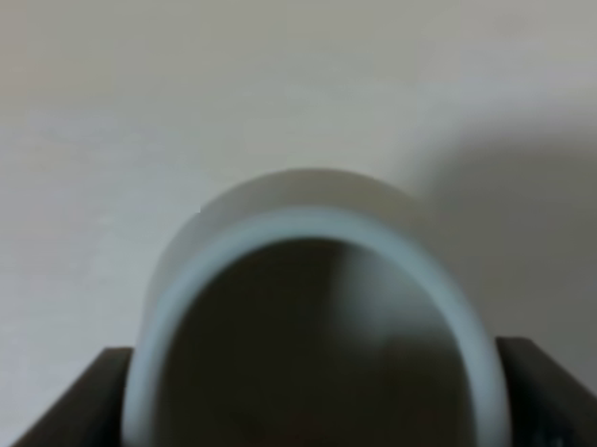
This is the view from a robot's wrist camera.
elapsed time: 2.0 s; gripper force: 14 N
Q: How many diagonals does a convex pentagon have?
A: A convex pentagon has five diagonals.
Q: What's the depth to point 136,118?
A: 18.8cm.
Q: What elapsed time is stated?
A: 2.0 s
Q: Which of the two, point 291,94 or the cup seen at 316,342, is further from the camera?
A: Point 291,94.
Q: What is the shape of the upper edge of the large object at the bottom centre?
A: Its upper edge is curved like an arch.
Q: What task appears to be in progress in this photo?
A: The gripper appears to be grasping, or about to grasp, a pale object with a rounded rim.
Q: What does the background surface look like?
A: It is a plain, pale greyish surface with a soft shadow on the right.
